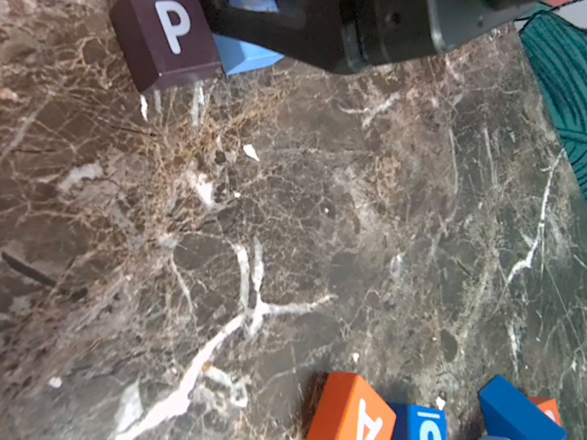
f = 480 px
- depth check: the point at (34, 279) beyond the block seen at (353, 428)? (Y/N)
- N
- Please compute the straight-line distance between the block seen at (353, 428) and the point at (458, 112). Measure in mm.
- Straight line: 224 mm.
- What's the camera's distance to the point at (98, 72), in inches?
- Close to 6.0 in.
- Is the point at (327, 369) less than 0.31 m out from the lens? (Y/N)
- Y
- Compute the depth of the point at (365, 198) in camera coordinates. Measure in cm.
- Maybe 24.7 cm.
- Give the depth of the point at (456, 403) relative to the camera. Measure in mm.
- The point at (456, 403) sits about 269 mm away.
